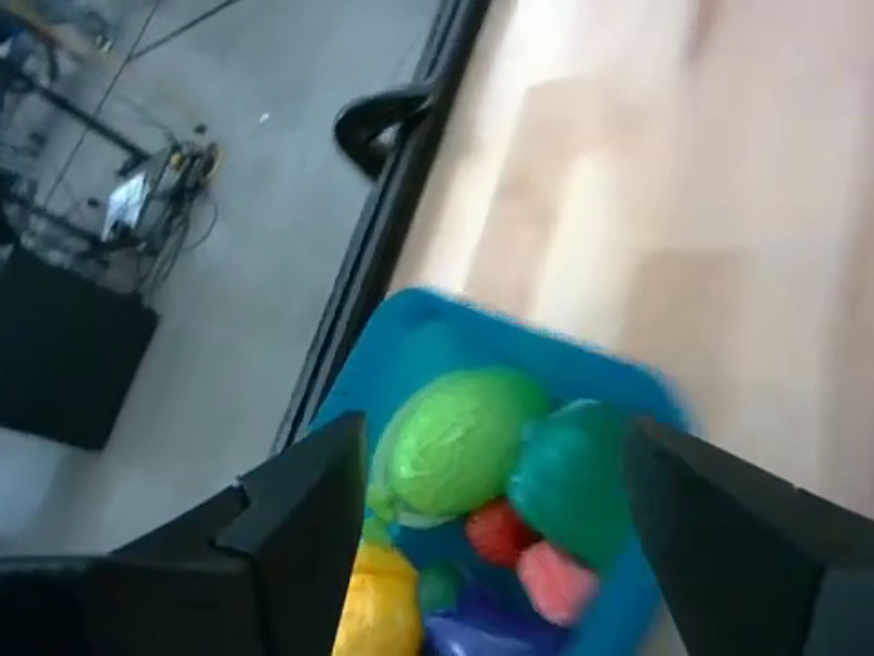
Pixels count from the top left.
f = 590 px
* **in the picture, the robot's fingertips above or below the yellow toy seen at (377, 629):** Above
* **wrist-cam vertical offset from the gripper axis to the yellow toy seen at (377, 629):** Down 11.0 cm
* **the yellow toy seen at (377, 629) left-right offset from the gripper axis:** Left 3.2 cm
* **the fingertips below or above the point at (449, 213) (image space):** Below
